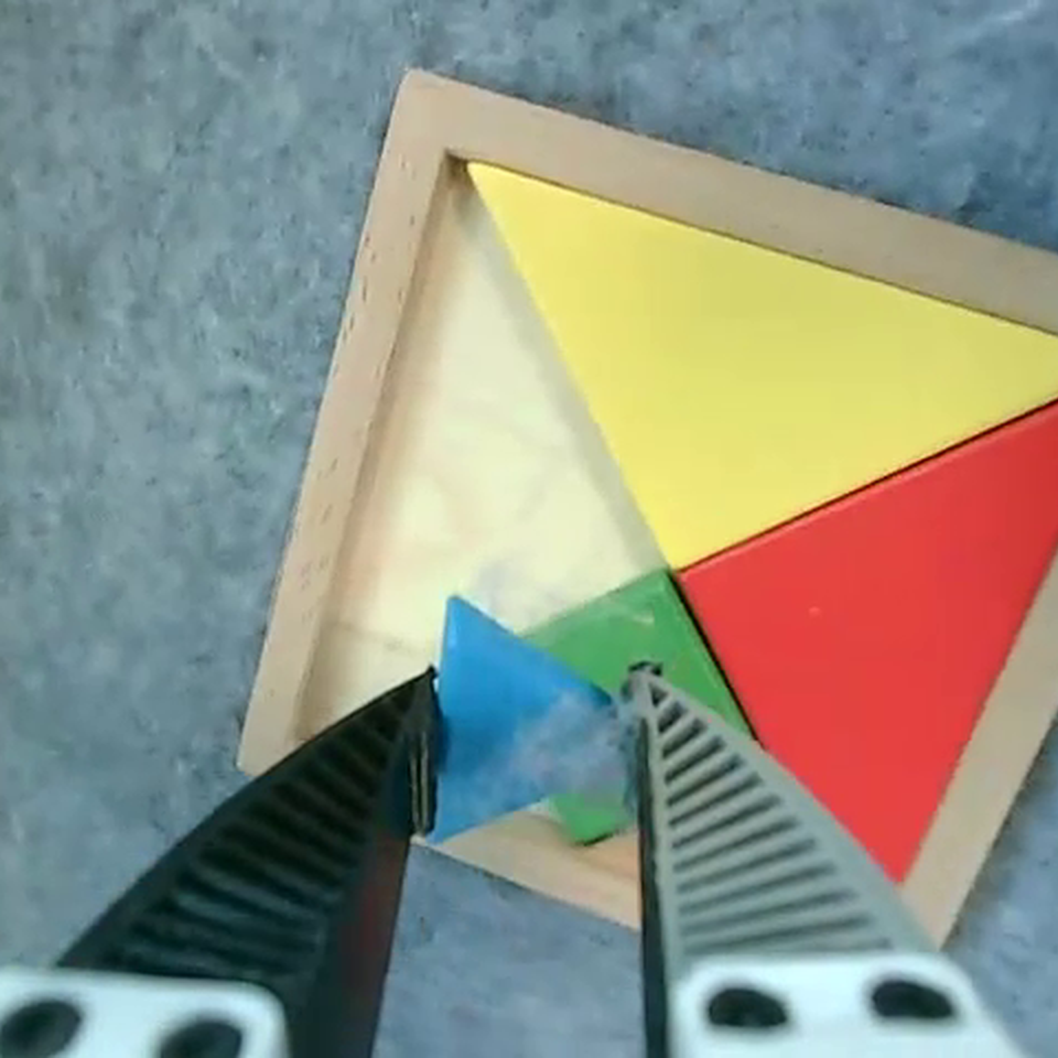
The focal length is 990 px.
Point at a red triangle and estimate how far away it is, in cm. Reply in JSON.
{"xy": [858, 622], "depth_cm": 14.8}
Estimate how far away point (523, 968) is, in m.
0.187
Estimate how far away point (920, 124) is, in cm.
14.0
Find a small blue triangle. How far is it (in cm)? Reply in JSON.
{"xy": [521, 715], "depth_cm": 12.2}
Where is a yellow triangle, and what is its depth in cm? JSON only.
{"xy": [757, 380], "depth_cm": 14.3}
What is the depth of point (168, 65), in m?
0.162
